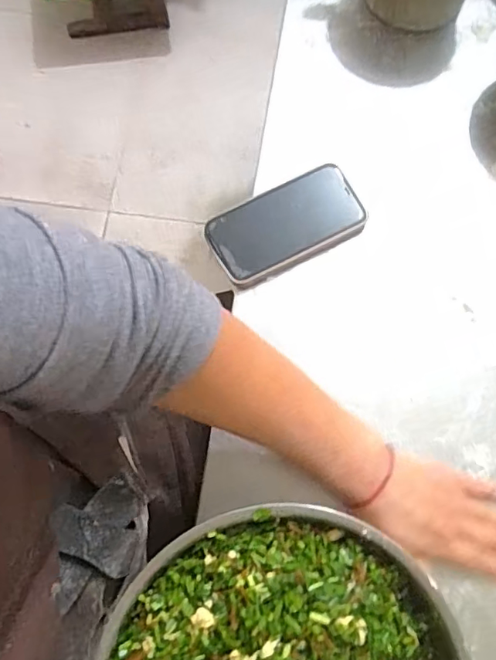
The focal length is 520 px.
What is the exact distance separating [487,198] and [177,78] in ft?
4.289

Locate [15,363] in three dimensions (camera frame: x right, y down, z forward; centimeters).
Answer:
(-9.9, 1.6, 23.0)

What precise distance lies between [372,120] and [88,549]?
1.611 ft

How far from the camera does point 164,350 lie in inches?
11.86

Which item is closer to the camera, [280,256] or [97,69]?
[280,256]

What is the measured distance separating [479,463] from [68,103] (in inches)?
62.52

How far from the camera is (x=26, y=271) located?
0.233 meters

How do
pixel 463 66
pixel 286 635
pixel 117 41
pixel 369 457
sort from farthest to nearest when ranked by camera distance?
pixel 117 41
pixel 463 66
pixel 369 457
pixel 286 635

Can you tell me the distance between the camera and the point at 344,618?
0.330 meters

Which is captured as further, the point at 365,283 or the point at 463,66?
the point at 463,66

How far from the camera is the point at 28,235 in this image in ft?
0.798

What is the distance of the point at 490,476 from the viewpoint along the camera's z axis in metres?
0.436

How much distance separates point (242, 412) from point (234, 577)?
114 mm

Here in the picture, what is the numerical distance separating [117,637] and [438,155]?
0.526m

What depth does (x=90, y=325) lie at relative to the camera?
258mm

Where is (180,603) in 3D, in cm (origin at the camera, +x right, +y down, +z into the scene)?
(-4.6, 19.0, 35.4)

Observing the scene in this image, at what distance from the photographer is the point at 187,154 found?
56.94 inches

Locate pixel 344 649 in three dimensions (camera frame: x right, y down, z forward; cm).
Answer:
(6.4, 21.2, 32.8)

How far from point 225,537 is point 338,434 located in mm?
110

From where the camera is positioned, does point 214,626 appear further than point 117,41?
No

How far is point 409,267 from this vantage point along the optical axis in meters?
0.502

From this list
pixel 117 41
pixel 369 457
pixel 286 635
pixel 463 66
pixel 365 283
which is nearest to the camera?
pixel 286 635

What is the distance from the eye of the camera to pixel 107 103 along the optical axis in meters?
1.620
